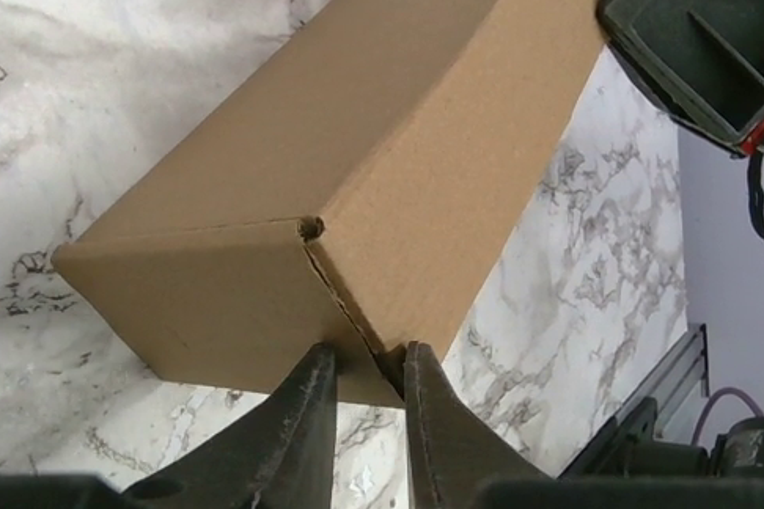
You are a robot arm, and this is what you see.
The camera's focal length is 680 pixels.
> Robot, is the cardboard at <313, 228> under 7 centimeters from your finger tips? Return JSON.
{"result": true}
